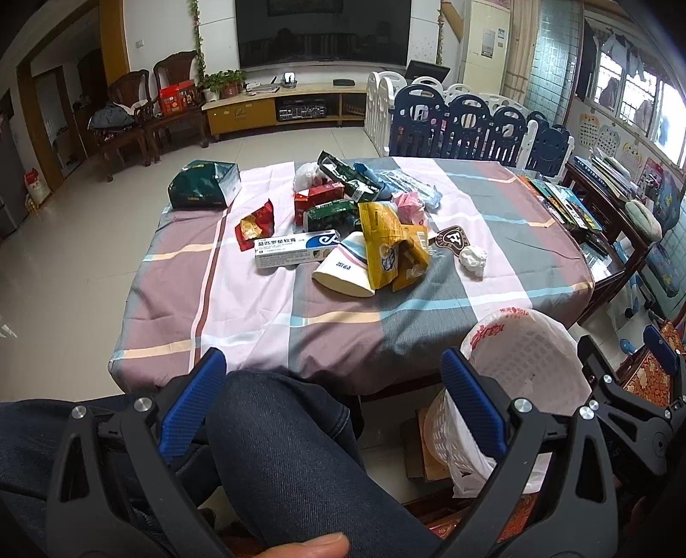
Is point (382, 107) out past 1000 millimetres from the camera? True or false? True
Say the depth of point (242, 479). 167 millimetres
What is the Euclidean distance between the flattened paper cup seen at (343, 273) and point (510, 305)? 281 millimetres
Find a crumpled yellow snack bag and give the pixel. (392, 247)
